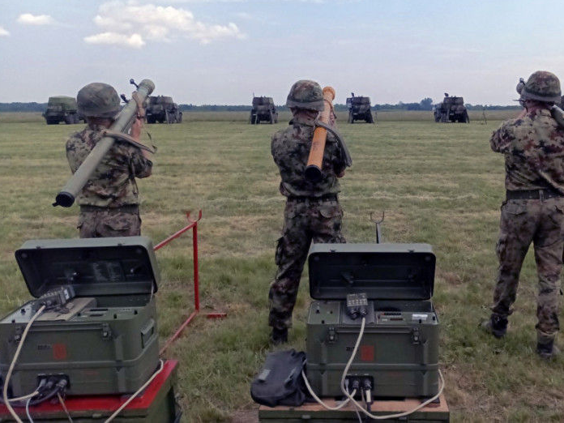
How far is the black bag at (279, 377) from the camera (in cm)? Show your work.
Opposite edges: (277, 350), (277, 406)
True size ≈ 26.7 cm
Apparent size = 406 - 350 = 56 px
Focal length ≈ 630 px
Depth = focal length · true size / apparent size = 630 · 26.7 / 56 = 300.4 cm
